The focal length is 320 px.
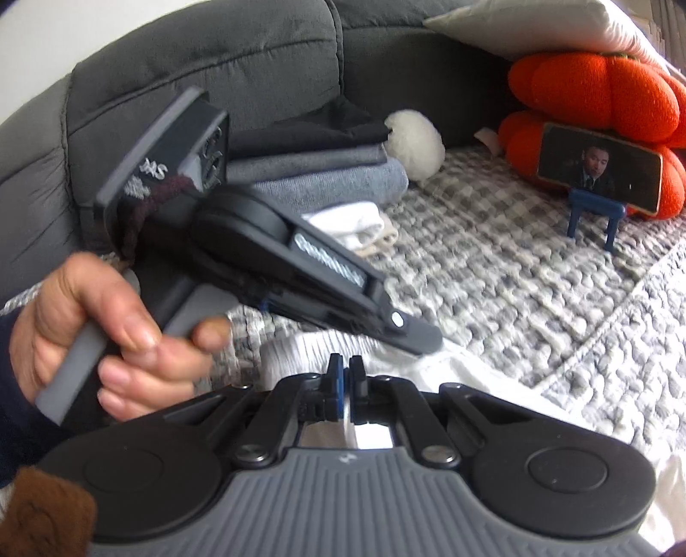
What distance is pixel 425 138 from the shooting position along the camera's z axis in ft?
1.362

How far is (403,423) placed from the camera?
2.69 inches

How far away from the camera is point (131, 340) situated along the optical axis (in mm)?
107

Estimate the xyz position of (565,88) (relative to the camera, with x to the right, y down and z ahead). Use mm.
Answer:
(302, -267, 293)

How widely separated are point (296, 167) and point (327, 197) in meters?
0.041

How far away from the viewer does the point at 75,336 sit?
11.4cm

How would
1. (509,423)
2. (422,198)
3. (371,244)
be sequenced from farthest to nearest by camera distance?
(422,198)
(371,244)
(509,423)

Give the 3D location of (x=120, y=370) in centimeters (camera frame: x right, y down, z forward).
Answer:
(-9.9, 3.9, 11.2)

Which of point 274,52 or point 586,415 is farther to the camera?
point 274,52

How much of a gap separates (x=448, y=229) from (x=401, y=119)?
7.20 inches

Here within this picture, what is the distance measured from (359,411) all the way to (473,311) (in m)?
0.198

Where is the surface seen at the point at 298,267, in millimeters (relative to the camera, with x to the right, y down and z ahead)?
(-17, -6, 116)

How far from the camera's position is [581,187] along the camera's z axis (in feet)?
0.922

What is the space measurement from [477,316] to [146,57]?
679mm

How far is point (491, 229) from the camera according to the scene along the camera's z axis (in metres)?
0.342

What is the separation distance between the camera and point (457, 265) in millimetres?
308

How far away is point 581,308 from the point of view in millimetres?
228

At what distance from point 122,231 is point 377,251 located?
0.267m

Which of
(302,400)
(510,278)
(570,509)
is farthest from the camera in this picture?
(510,278)

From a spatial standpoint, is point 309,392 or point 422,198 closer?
point 309,392

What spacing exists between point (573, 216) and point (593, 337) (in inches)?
6.77

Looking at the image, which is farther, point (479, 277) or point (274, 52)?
point (274, 52)

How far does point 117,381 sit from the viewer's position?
0.362 feet
